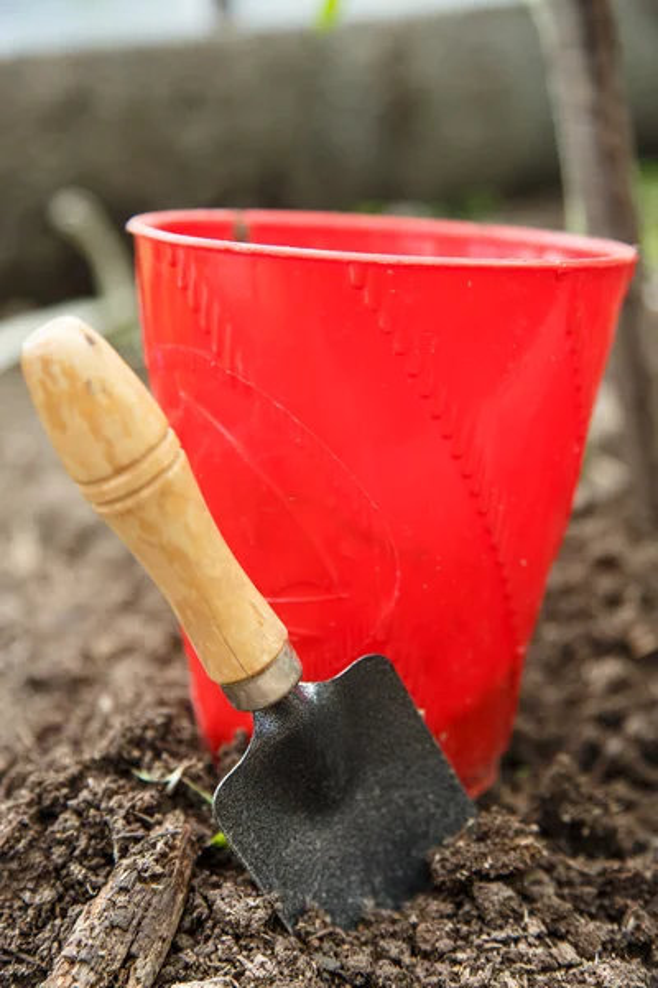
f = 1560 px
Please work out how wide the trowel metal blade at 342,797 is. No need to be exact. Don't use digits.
seven centimetres
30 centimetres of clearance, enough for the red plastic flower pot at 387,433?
yes
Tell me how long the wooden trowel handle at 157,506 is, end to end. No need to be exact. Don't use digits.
twelve centimetres
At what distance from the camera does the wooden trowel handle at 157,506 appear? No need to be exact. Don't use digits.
forty-four centimetres
